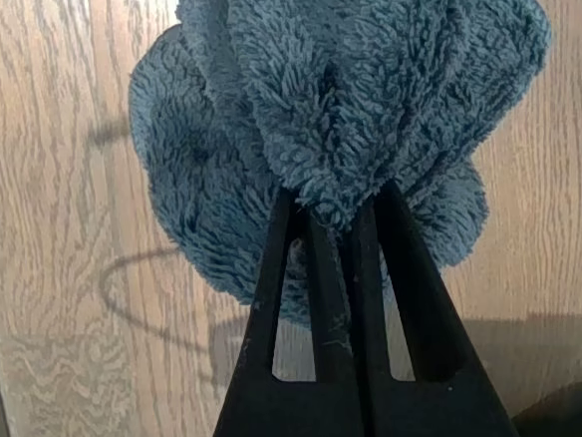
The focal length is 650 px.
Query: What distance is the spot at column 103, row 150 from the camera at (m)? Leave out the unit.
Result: 0.513
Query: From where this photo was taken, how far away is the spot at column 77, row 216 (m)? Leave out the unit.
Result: 0.537
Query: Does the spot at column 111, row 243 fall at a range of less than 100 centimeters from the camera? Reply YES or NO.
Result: YES
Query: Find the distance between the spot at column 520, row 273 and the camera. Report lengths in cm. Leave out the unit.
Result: 56.0
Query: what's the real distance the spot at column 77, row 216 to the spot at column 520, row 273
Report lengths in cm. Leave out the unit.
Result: 37.7
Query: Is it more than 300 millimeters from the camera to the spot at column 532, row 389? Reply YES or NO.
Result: YES
